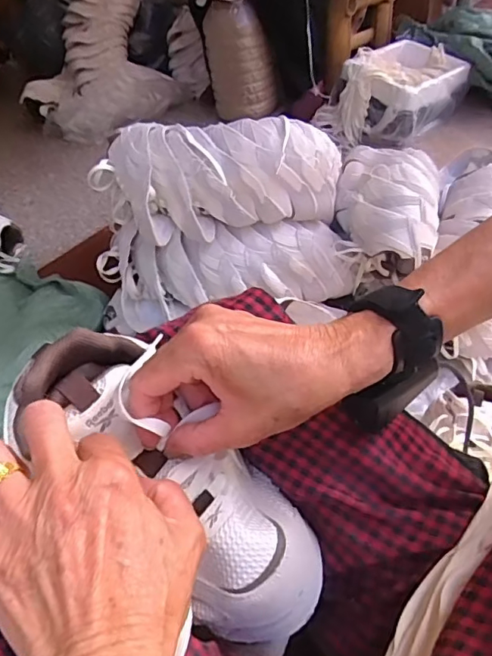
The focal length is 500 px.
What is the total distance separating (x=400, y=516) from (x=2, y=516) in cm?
23.7

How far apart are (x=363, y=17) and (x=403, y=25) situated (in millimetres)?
166

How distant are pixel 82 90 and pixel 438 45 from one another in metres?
1.101

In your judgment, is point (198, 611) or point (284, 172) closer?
point (198, 611)

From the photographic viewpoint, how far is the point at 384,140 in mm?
1414

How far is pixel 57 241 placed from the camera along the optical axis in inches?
45.46

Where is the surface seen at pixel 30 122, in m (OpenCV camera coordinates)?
(-0.665, -0.639, 1.579)

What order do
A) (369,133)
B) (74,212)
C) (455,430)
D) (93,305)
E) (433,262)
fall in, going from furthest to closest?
(369,133) > (74,212) > (93,305) > (455,430) > (433,262)

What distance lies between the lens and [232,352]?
0.918 ft

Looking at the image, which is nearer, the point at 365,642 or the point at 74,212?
the point at 365,642

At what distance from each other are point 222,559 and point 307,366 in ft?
0.441

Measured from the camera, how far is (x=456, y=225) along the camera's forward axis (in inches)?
32.55

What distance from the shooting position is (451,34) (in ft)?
4.942

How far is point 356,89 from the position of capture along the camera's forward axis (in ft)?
4.428

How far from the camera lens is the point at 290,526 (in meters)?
0.342

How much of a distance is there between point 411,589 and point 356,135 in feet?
4.387

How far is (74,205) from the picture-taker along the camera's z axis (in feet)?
4.156

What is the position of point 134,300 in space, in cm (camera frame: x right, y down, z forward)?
(-17.4, -4.5, 80.3)

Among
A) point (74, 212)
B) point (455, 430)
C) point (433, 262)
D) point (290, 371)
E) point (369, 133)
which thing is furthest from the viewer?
point (369, 133)

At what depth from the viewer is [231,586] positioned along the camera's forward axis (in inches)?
12.33

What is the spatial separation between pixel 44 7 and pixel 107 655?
74.57 inches

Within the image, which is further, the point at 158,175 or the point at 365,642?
the point at 158,175

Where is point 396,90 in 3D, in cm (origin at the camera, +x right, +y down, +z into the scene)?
(41.5, -65.7, 134.3)
